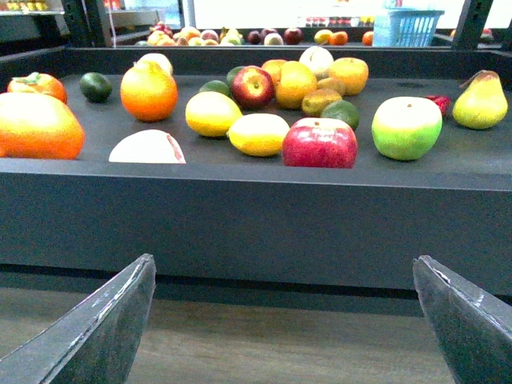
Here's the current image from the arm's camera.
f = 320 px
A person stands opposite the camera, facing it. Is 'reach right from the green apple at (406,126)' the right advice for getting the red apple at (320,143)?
yes
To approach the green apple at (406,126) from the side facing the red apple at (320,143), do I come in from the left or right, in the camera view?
left
